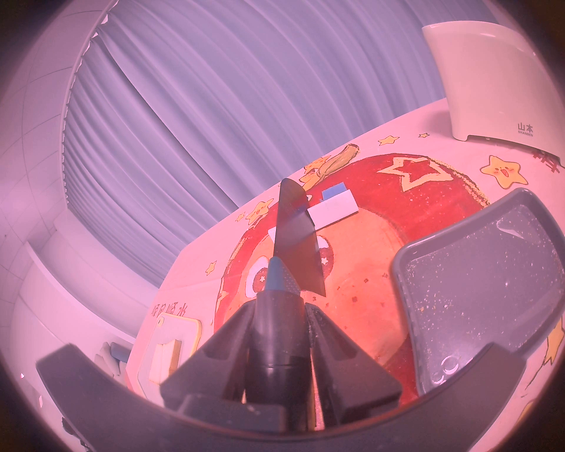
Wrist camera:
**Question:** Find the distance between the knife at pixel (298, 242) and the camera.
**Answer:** 129 mm

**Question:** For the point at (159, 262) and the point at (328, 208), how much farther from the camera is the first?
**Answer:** 1616 mm

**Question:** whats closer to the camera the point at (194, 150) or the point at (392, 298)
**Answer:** The point at (392, 298)

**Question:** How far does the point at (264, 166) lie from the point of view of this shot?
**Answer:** 889 mm

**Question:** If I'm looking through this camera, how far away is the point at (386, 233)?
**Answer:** 126 mm

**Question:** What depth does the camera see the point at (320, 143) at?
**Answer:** 757 mm

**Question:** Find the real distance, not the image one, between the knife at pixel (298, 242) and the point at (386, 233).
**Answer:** 83 mm

